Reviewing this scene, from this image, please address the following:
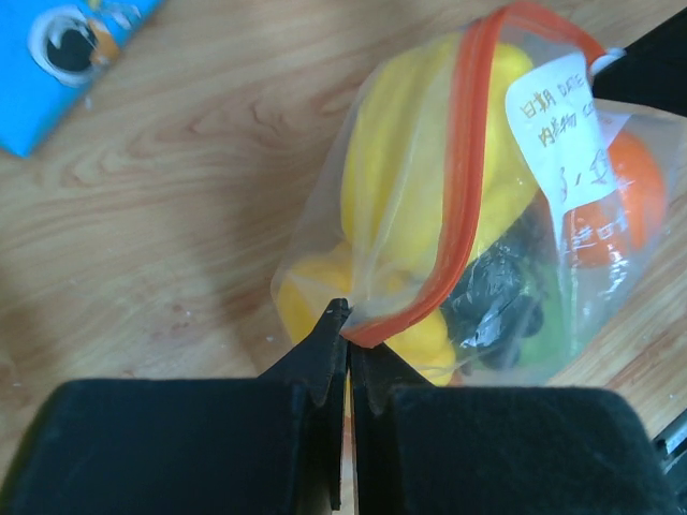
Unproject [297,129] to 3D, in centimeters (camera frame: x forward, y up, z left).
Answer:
(27.7, 8.7, 3.5)

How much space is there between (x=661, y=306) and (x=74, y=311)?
453 mm

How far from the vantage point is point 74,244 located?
23.2 cm

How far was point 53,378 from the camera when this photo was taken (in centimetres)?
22.5

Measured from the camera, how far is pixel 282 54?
0.28m

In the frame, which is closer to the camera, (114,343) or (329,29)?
(114,343)

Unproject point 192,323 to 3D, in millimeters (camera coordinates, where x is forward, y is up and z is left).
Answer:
(249, -37, 94)

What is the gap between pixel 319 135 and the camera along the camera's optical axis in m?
0.28

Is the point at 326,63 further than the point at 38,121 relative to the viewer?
Yes

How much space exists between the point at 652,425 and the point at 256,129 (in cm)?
40.1

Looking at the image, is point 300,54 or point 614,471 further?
point 300,54

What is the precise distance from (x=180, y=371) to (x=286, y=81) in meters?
0.20

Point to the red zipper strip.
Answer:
[464,161]

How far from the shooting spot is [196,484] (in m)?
0.03

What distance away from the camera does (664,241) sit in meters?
0.38

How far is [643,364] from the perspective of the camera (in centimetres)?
35.7

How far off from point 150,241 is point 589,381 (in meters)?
0.34

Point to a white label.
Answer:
(558,129)

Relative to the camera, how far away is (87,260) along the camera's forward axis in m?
0.23
